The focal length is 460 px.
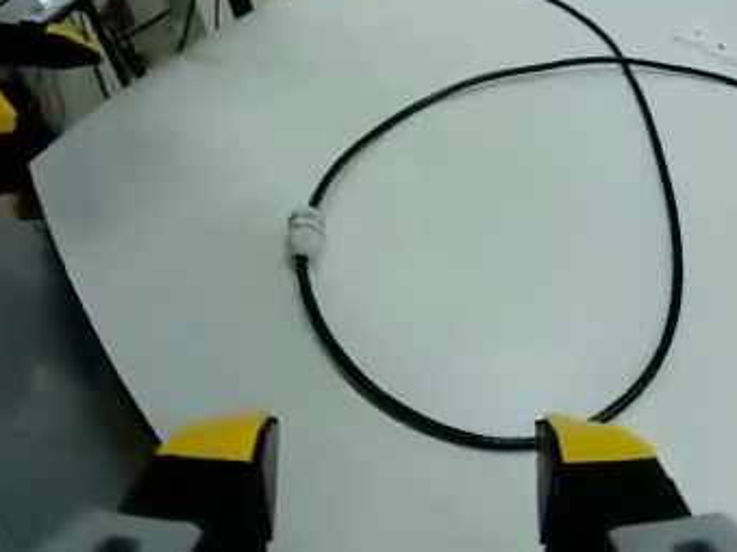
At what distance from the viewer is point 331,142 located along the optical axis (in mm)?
330

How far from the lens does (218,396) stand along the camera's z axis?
0.232 metres

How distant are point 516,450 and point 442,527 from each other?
0.160 feet

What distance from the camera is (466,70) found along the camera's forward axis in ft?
1.181

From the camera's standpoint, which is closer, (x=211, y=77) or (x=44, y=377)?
(x=44, y=377)

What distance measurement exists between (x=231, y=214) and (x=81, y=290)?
12.9cm

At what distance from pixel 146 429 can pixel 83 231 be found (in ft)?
0.571

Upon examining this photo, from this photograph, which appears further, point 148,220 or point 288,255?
point 148,220

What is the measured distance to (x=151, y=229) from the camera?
0.310 m

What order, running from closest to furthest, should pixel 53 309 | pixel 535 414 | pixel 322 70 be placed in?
pixel 535 414
pixel 53 309
pixel 322 70

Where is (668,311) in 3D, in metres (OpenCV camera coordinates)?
(0.162, 0.024, 0.212)

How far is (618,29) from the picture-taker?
1.242 ft

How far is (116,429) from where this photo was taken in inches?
9.39

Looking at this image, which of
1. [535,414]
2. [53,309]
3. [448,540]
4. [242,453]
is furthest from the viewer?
[53,309]

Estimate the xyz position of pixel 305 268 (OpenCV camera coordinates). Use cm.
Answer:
(-3.6, -0.4, 26.2)

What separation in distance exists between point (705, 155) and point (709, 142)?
0.76 inches

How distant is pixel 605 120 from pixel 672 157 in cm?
6.1

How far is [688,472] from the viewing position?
16.5cm

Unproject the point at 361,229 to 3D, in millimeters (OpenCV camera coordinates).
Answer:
(-4, -28, 279)

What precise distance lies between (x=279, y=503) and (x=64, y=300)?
227 mm

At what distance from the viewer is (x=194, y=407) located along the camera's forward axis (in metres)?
0.230

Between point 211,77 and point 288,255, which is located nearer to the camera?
point 288,255

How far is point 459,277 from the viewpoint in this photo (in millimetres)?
250
